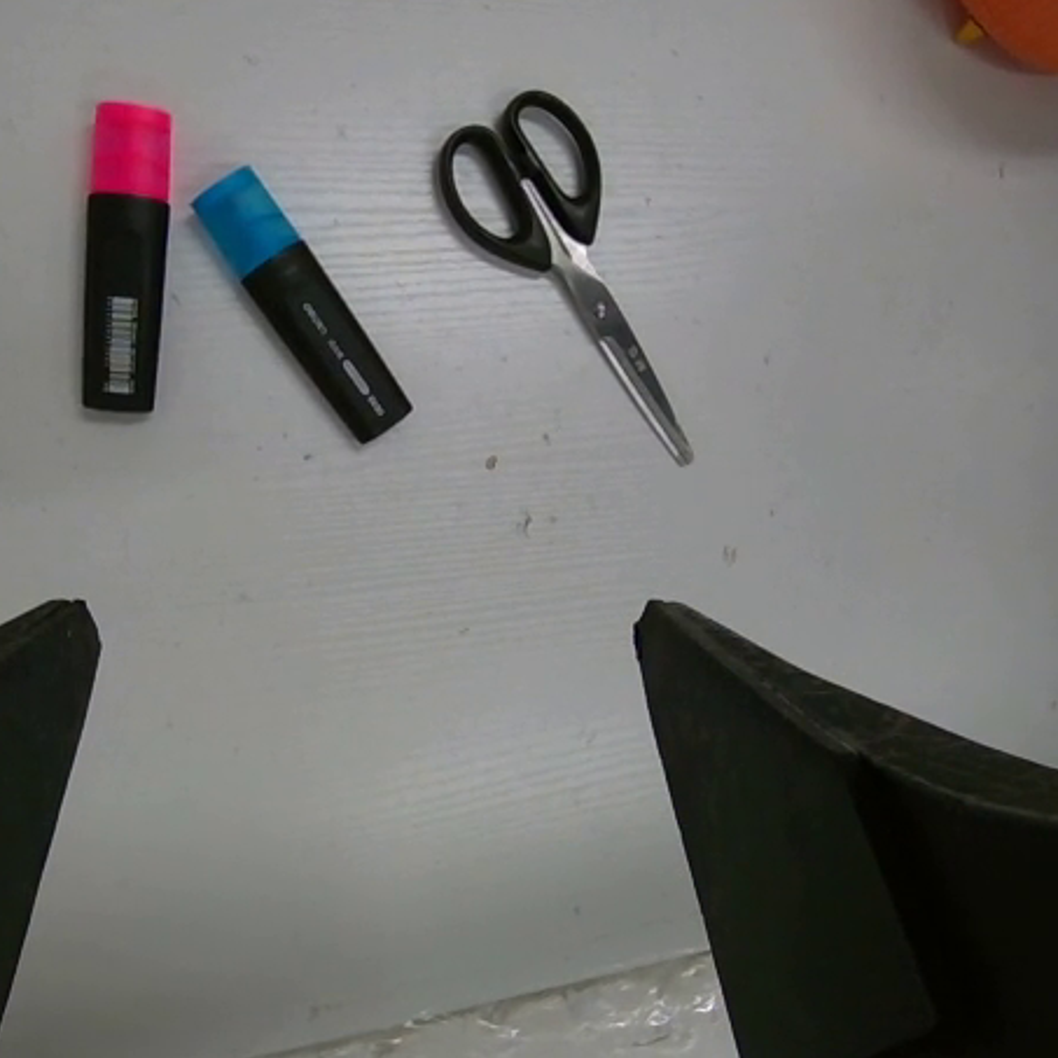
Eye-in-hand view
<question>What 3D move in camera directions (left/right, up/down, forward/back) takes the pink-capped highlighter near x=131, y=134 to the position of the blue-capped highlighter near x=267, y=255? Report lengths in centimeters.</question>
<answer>Right: 4.5 cm / down: 3.9 cm / forward: 0.9 cm</answer>
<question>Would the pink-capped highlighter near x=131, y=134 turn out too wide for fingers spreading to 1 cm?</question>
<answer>Yes</answer>
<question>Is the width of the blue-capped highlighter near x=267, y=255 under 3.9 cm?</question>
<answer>Yes</answer>
